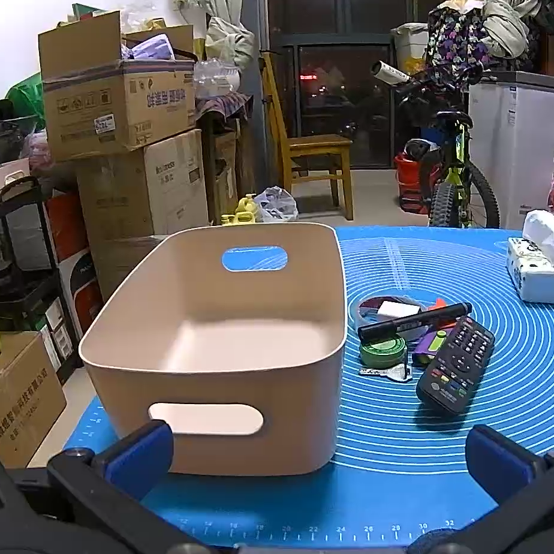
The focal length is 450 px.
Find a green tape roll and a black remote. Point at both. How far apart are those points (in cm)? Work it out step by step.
Green tape roll: at (383, 352), depth ≈ 46.8 cm
Black remote: at (457, 369), depth ≈ 42.4 cm
Difference in the image plane ≈ 7.0 cm
Depth difference = 46.8 - 42.4 = 4.4 cm
Straight-line distance = √(difference in the image plane² + depth difference²) = √(7.0² + 4.4²) = 8.3 cm
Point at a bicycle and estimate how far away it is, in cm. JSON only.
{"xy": [448, 168], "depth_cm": 129.7}
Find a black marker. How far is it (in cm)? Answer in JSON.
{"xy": [415, 321], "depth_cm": 49.3}
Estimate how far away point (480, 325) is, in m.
0.504
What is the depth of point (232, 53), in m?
1.803
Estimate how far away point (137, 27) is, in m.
1.563
